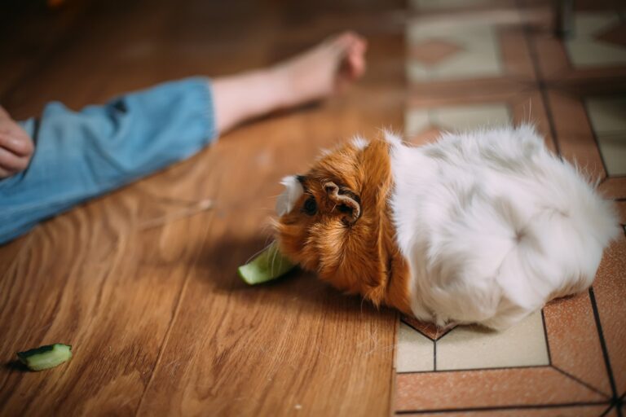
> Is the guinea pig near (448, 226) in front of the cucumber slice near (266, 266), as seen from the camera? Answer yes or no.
yes
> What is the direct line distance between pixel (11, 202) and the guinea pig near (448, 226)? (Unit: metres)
0.379 metres or so.
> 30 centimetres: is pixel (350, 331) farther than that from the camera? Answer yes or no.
yes
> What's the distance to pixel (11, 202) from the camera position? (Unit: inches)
The camera is 31.1 inches from pixel (11, 202).
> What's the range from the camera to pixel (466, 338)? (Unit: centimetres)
Estimated at 64.4 centimetres.
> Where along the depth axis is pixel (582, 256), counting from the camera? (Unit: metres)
Pixel (582, 256) sits about 0.612 metres away.
